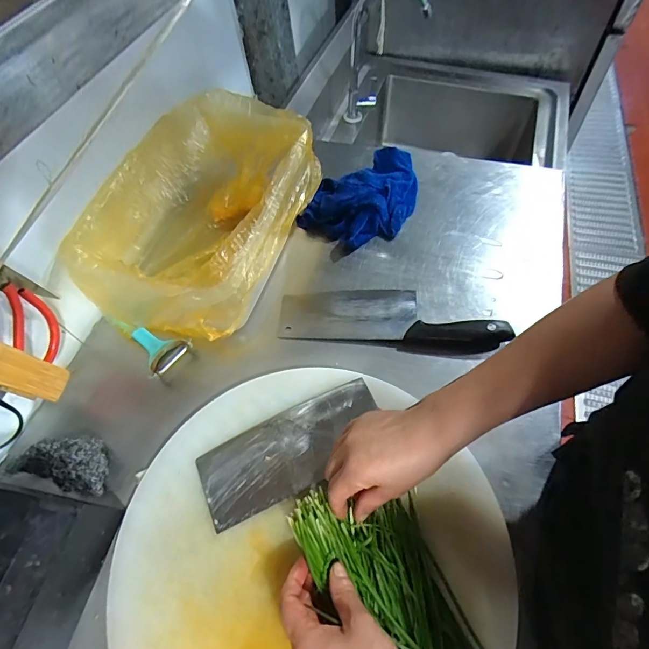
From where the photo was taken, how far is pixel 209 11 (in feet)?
2.149

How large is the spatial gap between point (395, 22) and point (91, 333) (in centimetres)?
97.9

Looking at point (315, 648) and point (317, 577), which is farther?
point (317, 577)

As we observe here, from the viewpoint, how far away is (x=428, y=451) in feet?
1.033

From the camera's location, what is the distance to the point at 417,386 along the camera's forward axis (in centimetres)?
46.4

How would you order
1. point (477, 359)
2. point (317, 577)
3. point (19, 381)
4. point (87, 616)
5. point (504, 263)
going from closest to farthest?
point (19, 381)
point (317, 577)
point (87, 616)
point (477, 359)
point (504, 263)

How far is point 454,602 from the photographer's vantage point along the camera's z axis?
0.345 meters

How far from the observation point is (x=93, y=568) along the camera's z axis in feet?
1.241

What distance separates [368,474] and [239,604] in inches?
6.83

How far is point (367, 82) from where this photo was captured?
919 mm

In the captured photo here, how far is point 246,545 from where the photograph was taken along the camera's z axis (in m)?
0.378

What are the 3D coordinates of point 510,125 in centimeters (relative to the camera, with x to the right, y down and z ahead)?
(55.8, -59.8, 118.7)

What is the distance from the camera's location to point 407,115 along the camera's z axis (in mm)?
1192

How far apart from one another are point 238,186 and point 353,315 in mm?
296

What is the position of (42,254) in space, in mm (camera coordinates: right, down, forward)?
(-339, -84, 476)

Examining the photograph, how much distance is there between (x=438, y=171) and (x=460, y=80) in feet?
2.045

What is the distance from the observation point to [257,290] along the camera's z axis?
0.510 meters

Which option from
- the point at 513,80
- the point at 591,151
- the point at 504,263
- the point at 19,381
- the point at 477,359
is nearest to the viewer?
the point at 19,381

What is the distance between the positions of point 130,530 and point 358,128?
98.4 cm

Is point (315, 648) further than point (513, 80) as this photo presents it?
No

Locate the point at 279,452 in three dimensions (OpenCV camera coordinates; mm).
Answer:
(-48, 136, 421)

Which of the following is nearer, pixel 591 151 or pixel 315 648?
pixel 315 648

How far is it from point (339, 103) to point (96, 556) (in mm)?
1011
